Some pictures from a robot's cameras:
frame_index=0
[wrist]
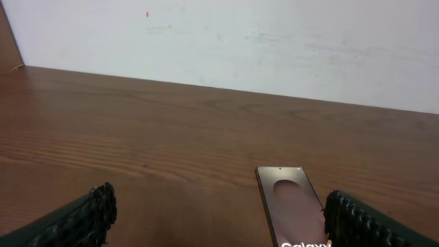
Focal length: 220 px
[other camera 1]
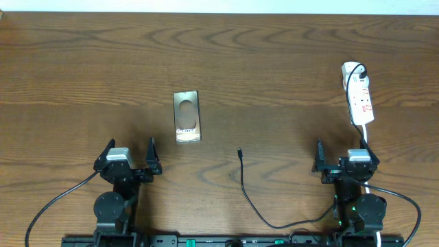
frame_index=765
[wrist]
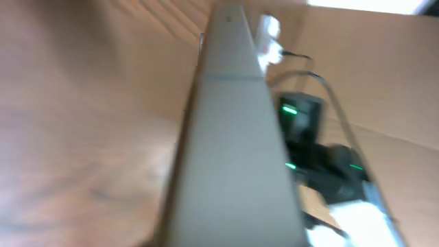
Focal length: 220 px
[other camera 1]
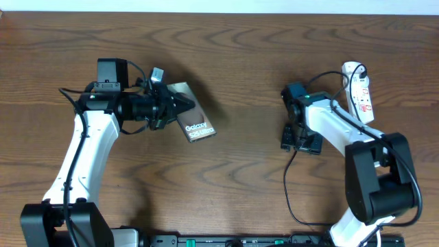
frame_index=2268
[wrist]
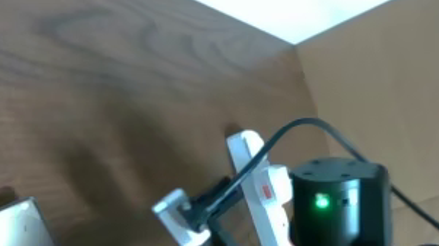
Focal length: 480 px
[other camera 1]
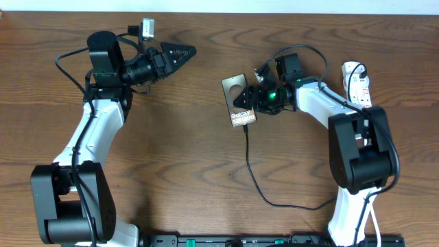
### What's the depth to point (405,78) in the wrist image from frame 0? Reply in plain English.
The camera is 0.567 metres from point (405,78) in the wrist image from frame 0.

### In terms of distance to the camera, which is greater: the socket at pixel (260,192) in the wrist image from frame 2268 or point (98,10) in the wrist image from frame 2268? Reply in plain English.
The socket at pixel (260,192) in the wrist image from frame 2268 sits farther back.

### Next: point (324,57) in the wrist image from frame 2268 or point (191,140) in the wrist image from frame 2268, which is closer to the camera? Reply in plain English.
Point (191,140) in the wrist image from frame 2268 is closer to the camera.

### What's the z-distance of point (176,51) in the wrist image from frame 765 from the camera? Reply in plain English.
I'd say 0.327 metres.

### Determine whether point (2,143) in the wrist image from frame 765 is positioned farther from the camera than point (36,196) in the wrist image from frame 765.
No.

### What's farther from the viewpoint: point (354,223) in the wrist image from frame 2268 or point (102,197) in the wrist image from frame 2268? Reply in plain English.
It's point (102,197) in the wrist image from frame 2268.

